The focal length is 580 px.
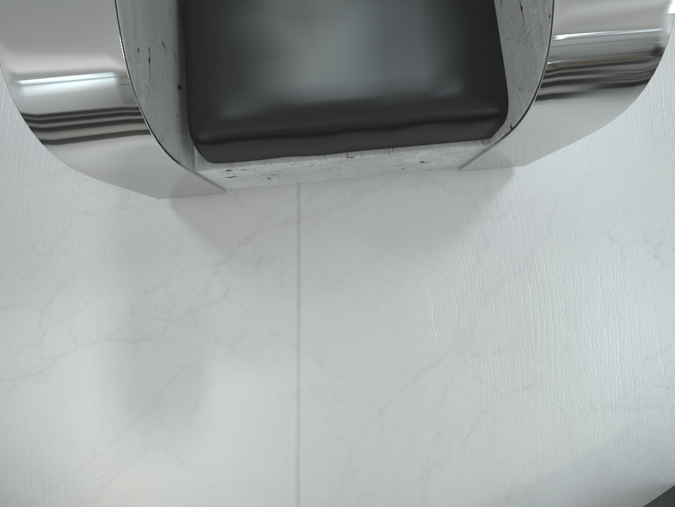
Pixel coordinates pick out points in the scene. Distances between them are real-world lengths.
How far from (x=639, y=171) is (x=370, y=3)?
0.79 m

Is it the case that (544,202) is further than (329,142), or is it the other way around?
(544,202)

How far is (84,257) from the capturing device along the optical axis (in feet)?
4.37

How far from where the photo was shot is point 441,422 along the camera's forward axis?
4.33ft

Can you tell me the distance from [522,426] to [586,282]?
1.18 ft

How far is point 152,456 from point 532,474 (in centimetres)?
86

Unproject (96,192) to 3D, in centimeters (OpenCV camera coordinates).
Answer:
(-55, -10, 134)

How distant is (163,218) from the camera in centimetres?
133

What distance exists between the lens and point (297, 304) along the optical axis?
4.37 ft

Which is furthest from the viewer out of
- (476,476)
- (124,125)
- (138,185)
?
(476,476)

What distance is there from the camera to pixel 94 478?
1.32 m

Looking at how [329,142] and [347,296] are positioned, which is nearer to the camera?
[329,142]

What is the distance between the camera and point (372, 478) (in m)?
1.32

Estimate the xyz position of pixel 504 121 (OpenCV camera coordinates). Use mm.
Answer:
(266, -181, 929)

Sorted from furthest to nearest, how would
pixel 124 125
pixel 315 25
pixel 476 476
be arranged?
pixel 476 476, pixel 315 25, pixel 124 125

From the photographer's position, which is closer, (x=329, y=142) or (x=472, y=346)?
(x=329, y=142)

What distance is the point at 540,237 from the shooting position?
133 centimetres

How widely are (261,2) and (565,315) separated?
931 mm

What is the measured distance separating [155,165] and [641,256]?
1.08 m

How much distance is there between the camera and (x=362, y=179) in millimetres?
1337

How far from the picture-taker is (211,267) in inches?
52.4

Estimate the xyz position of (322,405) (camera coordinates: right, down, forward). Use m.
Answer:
(-0.04, 0.38, 1.32)

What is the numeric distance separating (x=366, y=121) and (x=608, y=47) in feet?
1.13
